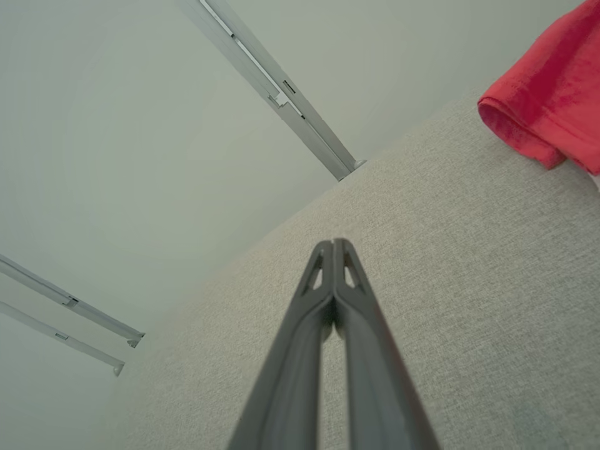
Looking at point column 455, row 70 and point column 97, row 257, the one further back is point column 97, row 257.
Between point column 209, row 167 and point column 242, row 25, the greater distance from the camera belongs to point column 209, row 167.
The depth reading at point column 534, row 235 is 18.4 cm.
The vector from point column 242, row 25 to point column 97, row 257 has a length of 83.3 cm.
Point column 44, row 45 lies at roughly 67.6 cm from the camera.
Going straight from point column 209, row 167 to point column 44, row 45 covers 42.9 cm.
